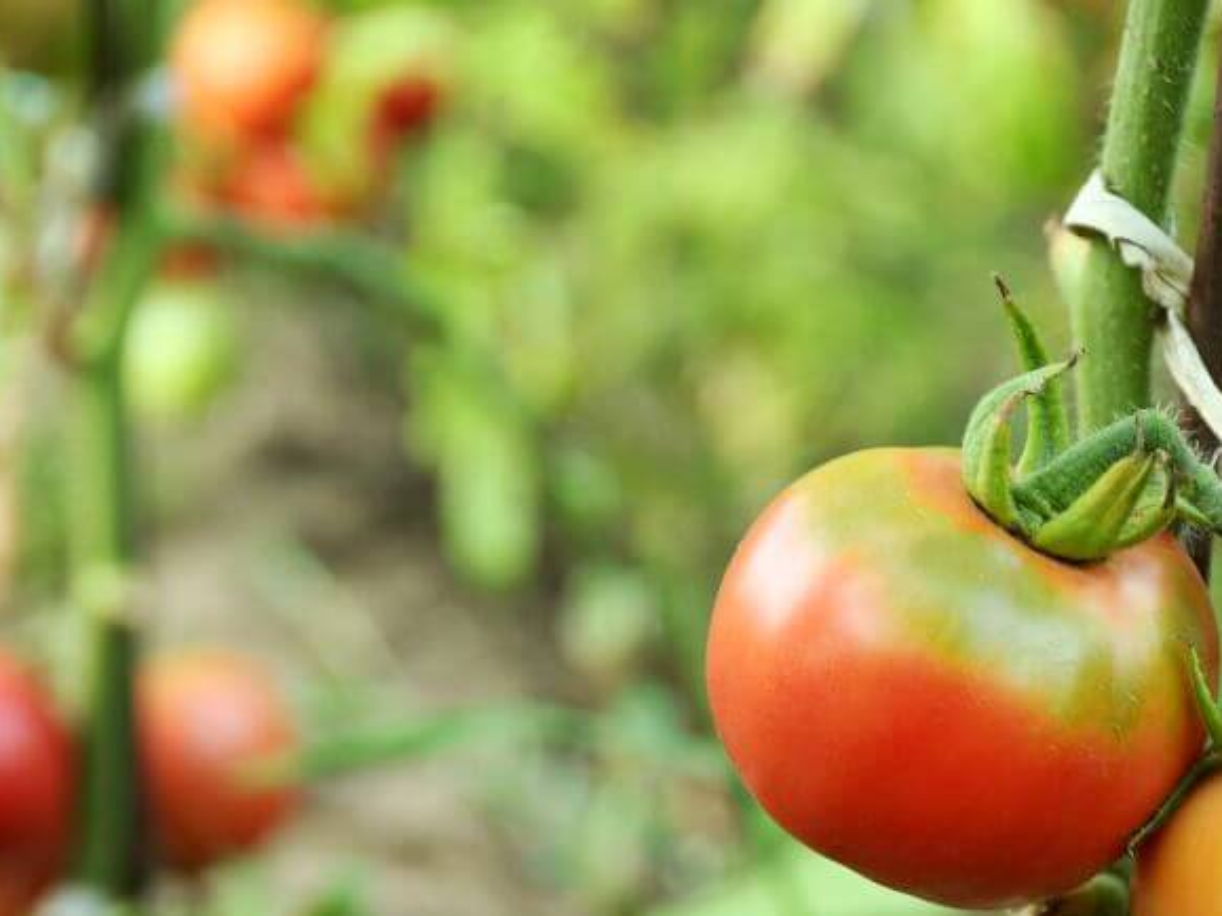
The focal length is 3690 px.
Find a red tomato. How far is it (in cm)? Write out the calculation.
Position in the image: (950, 684)
Edge pixels: (718, 594), (1185, 771)
Span in the image = sqrt((1185 - 718)**2 + (771 - 594)**2) = 499 px
Real span ~ 7.1 cm
Distance from the camera = focal length * real span / span in the image = 3690 * 7.1 / 499 = 52.5 cm
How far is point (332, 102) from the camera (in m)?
1.209
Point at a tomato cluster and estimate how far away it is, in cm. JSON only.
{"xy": [1111, 739], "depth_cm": 52.6}
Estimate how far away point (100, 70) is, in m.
0.957
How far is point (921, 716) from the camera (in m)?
0.521
